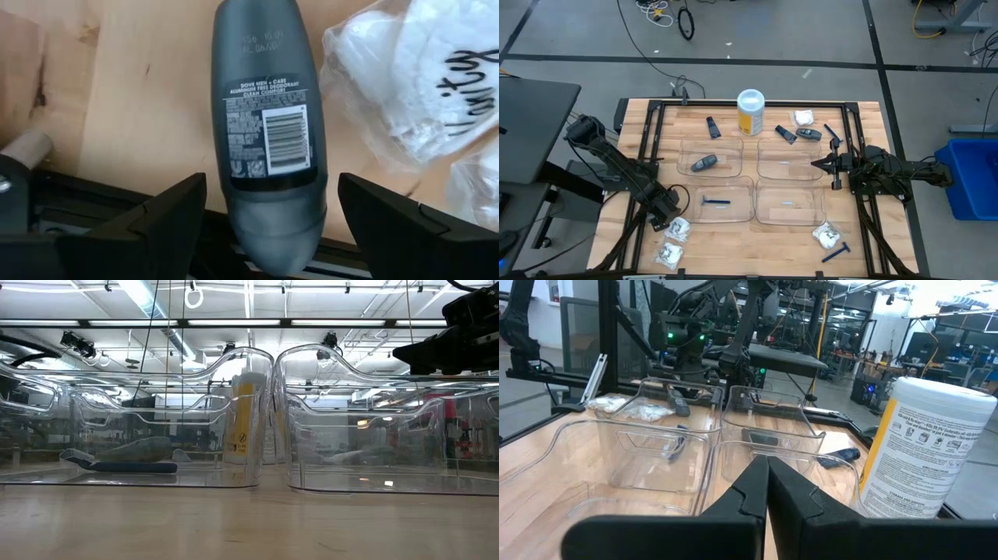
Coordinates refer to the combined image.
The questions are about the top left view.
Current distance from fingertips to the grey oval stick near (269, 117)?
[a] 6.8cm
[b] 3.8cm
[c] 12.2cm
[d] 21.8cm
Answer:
b
